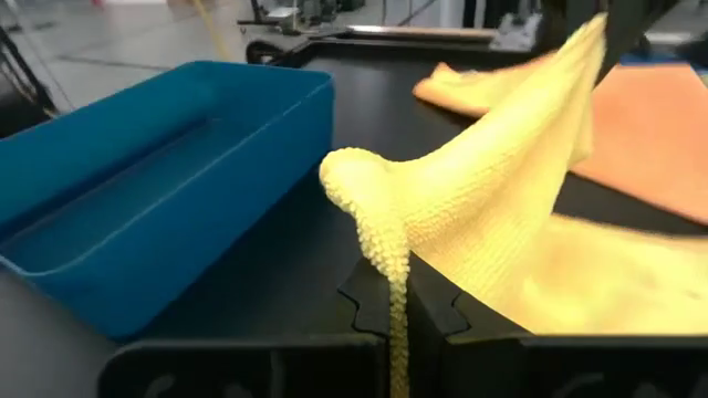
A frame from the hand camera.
Q: How far away from the viewer does point (24,157) sit (metres)? Roughly is fine. Format: JSON
A: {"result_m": 0.28}
Q: How far away from the viewer does the fabric located at (477,221) sit (metres)? Roughly is fine. Format: JSON
A: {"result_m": 0.13}
Q: How far away from the viewer does point (537,185) sit (metres)? Roughly is fine. Format: JSON
A: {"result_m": 0.15}
Q: How far away from the viewer does point (460,179) sit (metres)? Roughly is fine. Format: JSON
A: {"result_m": 0.12}
Q: How far away from the viewer does point (101,210) sit (metres)? Roughly is fine. Format: JSON
A: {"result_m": 0.30}
Q: How far away from the viewer does point (93,29) sit (metres)? Roughly is fine. Format: JSON
A: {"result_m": 4.23}
Q: If you stretched a string from the fabric located at (477,221) straight to point (355,129), how long would it be (metres)? Roughly is fine. Format: JSON
A: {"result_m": 0.26}
Q: Which one is more distant from the lens: point (530,294) or point (355,129)? Format: JSON
A: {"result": "point (355,129)"}
